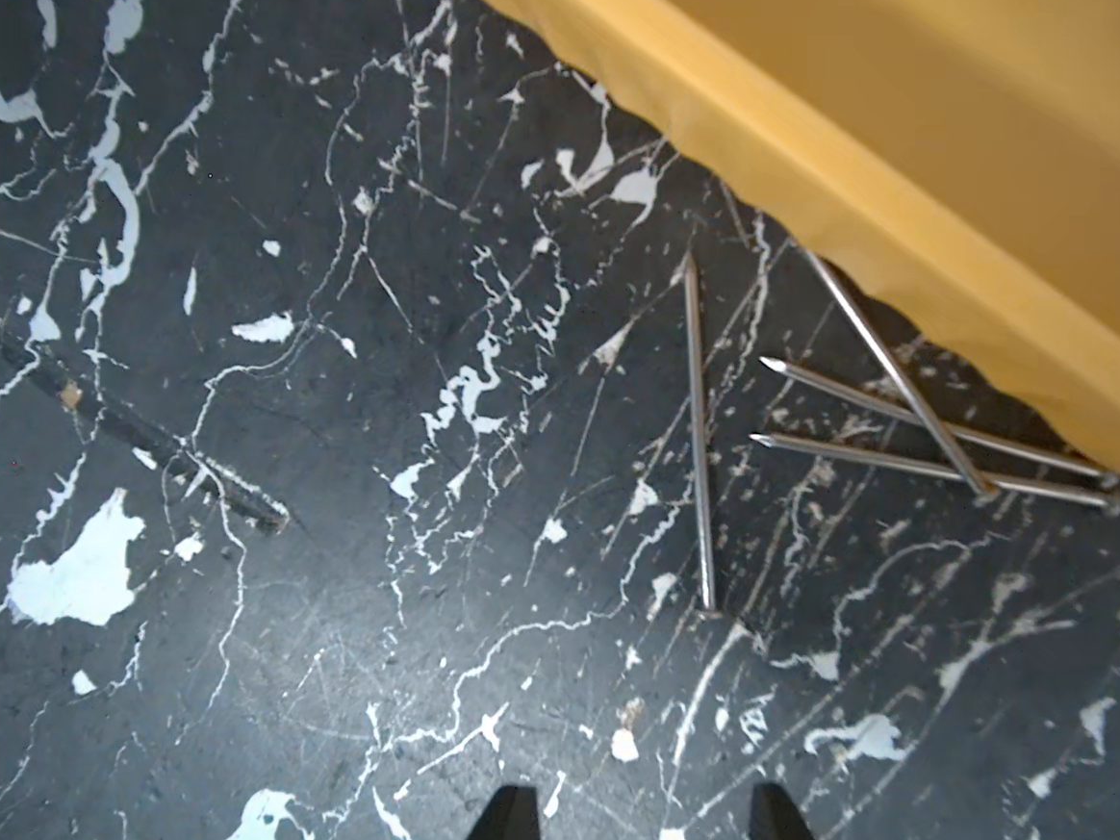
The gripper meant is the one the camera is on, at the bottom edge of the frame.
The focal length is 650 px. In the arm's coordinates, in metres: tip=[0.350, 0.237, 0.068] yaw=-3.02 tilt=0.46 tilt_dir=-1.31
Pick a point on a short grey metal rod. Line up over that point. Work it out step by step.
Short grey metal rod: pixel (1107, 502)
Where the gripper would land: (663, 682)
Error right in the image ≈ 0.093 m
Error up in the image ≈ 0.041 m
Image right, in the arm's axes = (cos(yaw), sin(yaw)) = (cos(-3.02), sin(-3.02)) = (-0.993, -0.121)
Image up, in the arm's axes = (-sin(yaw), cos(yaw)) = (0.121, -0.993)
Move = error right × image right + error up × image up = 0.093 × (-0.993, -0.121) + 0.041 × (0.121, -0.993) = (-0.087, -0.052) m
New position = tip + move = (0.350, 0.237) + (-0.087, -0.052) = (0.263, 0.185) m
Distance to move = √((-0.087)² + (-0.052)²) = 0.101 m
Lined up before the move (within 0.02 m)? 0.101 ≥ 0.02, so no
